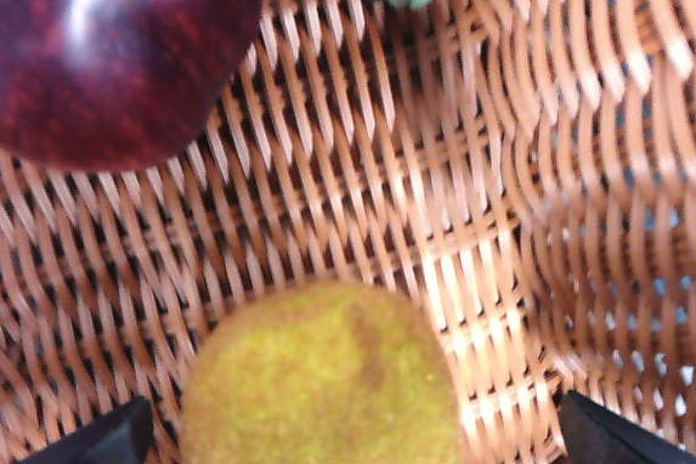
Relative to the camera, the golden oval fruit seen at x=323, y=431 sits at a depth of 97 mm.
Compared with the fingertips, the golden oval fruit seen at x=323, y=431 sits off to the side by 7 mm left.
